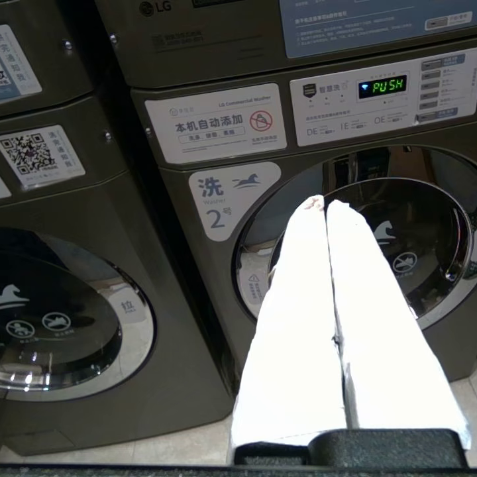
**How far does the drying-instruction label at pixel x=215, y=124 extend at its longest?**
around 188 millimetres

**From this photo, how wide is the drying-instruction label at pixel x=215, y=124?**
around 100 millimetres

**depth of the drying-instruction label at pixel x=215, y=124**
around 633 millimetres

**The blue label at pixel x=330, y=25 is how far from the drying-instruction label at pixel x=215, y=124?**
around 207 millimetres

